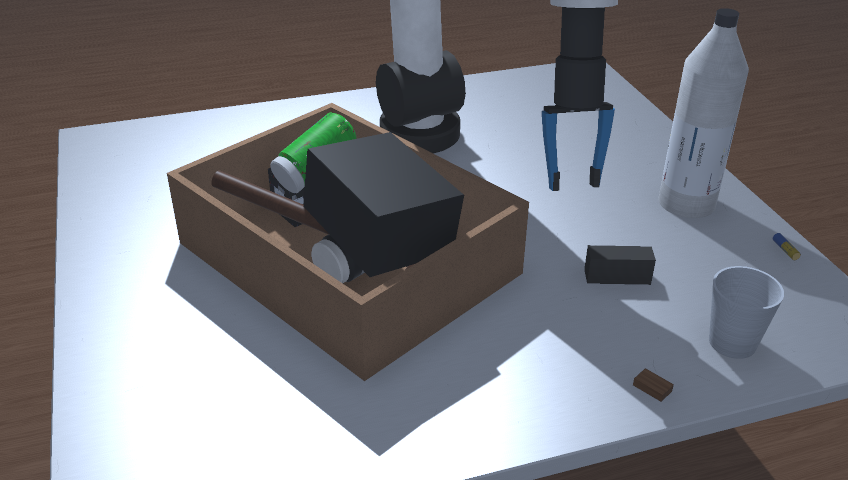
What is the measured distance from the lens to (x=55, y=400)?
105.1 centimetres

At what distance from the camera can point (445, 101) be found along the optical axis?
1492 millimetres

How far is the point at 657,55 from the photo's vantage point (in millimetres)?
3729

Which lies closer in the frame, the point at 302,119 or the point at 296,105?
the point at 302,119

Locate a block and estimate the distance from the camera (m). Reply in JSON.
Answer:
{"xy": [619, 264], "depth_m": 1.217}

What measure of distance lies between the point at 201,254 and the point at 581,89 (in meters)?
0.574

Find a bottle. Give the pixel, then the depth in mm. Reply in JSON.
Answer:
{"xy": [704, 120], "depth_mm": 1274}

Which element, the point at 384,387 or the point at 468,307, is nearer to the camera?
the point at 384,387

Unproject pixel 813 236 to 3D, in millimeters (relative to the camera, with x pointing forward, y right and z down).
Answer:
(2683, 1169, -10)

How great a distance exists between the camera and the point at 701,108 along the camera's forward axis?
126.6 centimetres

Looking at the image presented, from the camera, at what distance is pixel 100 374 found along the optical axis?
1086 millimetres

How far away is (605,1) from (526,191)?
41.9cm

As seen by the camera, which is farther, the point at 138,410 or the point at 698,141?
the point at 698,141

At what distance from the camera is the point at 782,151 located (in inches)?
121.74

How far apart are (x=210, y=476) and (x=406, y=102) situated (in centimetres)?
71.6

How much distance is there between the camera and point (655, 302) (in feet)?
3.955

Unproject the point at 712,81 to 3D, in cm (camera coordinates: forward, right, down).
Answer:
(123.8, 40.0, -22.0)

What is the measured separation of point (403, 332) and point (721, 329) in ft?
1.284

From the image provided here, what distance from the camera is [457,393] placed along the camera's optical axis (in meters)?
1.065
